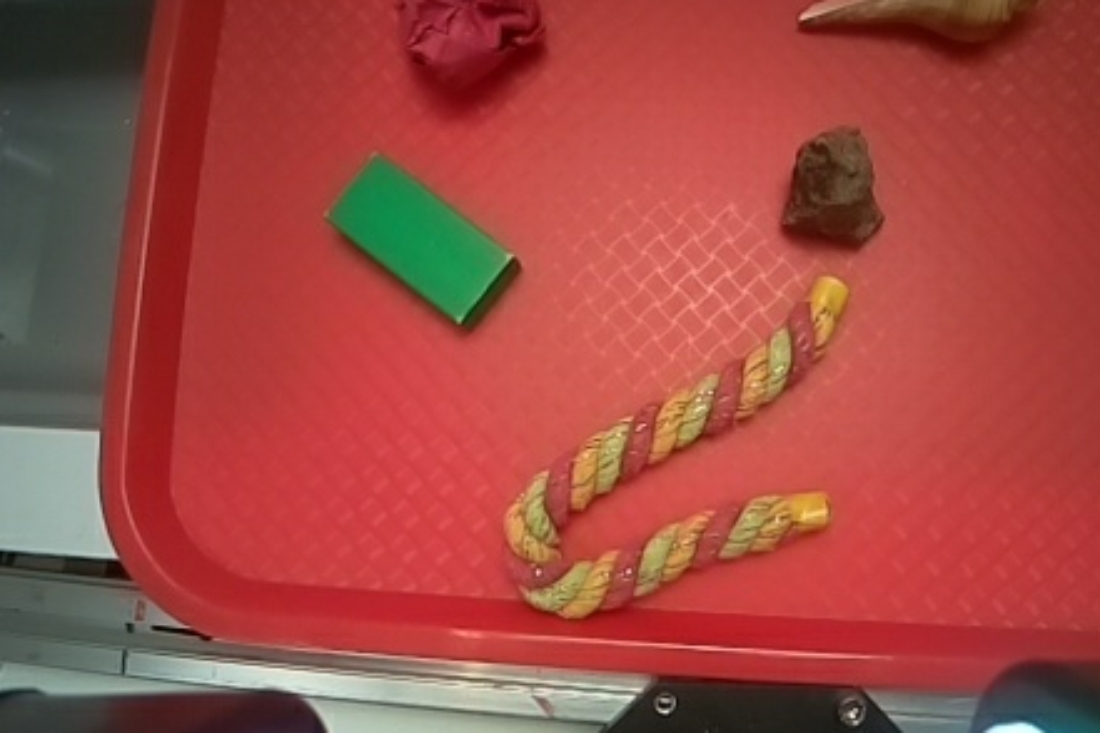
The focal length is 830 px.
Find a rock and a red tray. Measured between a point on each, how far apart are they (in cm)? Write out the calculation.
Rock: pixel (831, 188), depth ≈ 26.2 cm
Red tray: pixel (1048, 537), depth ≈ 27.5 cm
Gap in the image plane ≈ 13.7 cm
Depth gap = 27.5 - 26.2 = 1.3 cm
Straight-line distance = √(gap in the image plane² + depth gap²) = √(13.7² + 1.3²) = 13.8 cm
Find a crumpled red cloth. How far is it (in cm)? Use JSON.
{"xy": [467, 1], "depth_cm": 26.3}
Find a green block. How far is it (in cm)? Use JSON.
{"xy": [420, 238], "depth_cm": 27.4}
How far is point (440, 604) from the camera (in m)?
0.271
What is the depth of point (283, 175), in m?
0.285
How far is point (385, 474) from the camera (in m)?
0.277
